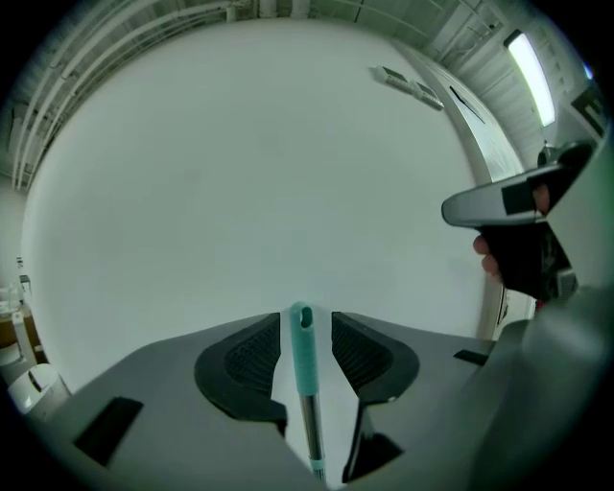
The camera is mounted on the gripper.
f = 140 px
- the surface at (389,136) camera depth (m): 0.18
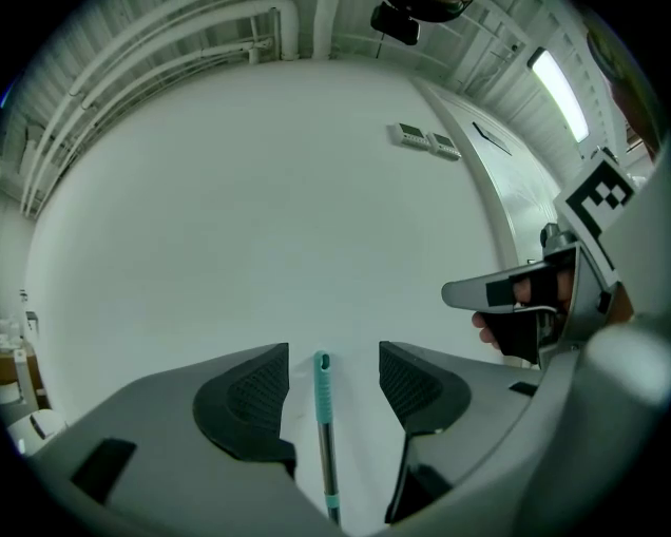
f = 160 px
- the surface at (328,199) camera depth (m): 0.26
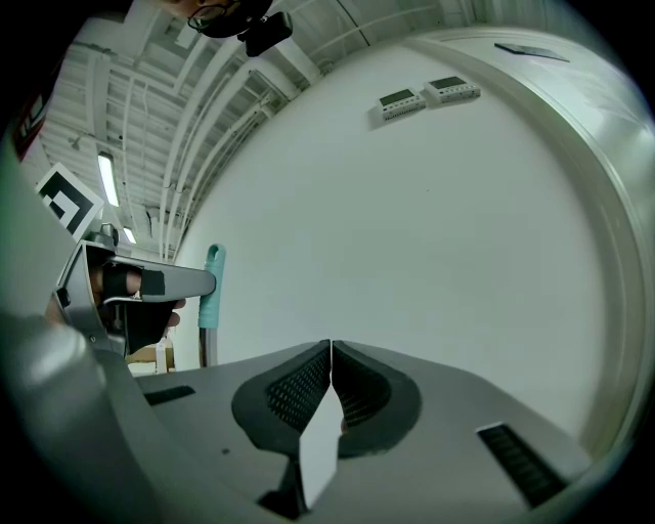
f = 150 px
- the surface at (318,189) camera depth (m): 0.28
